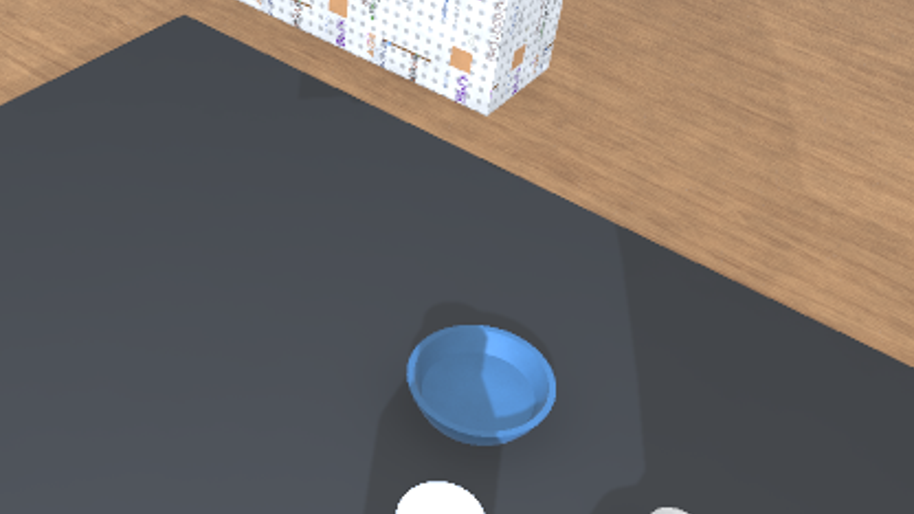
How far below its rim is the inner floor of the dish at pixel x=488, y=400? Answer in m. 0.012
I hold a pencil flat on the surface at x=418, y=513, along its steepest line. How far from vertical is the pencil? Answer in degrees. 90
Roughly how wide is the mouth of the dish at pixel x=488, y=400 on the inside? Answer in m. 0.071
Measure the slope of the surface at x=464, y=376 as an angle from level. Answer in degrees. 0
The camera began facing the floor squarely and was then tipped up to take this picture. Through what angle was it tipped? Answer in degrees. 49
